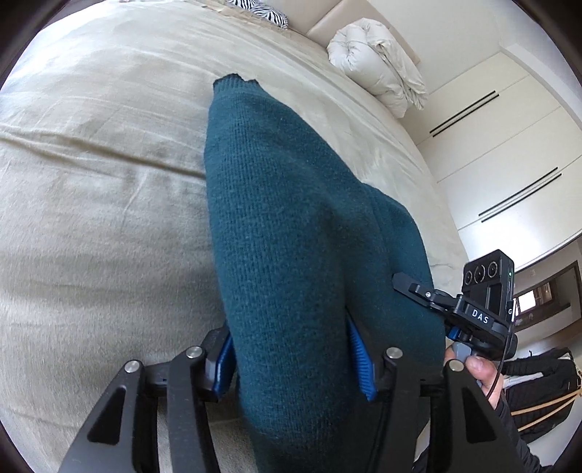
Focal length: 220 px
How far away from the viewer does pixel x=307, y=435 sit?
The range from the camera to pixel x=307, y=435 is 2.9 in.
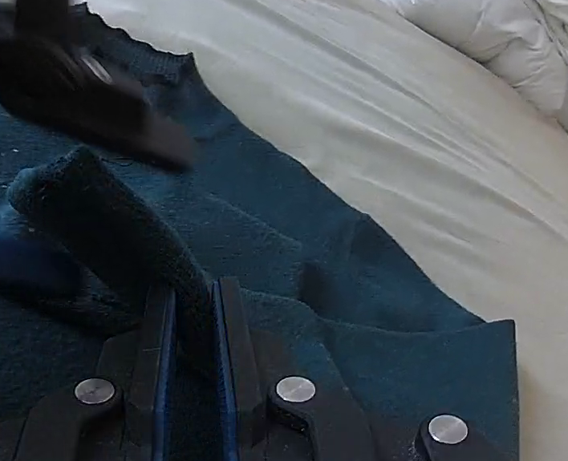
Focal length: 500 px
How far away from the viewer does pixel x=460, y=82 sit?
The range from the camera to pixel x=460, y=82 is 39.6 in.
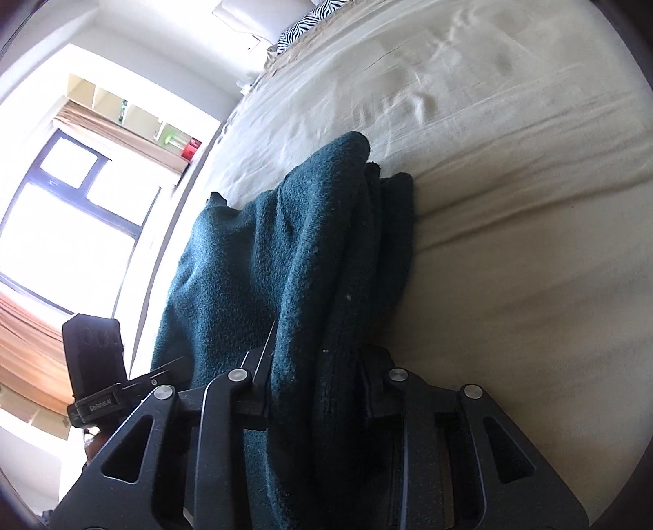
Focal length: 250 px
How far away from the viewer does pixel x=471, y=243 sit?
The range from the camera to pixel x=471, y=243 is 4.6 in.
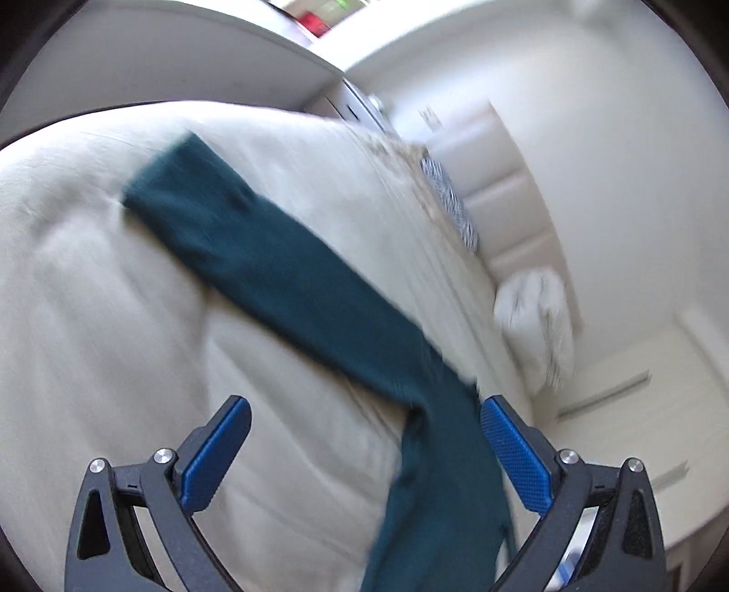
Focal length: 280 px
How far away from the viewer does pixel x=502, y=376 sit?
The range from the camera to pixel x=502, y=376 is 39.3 in.
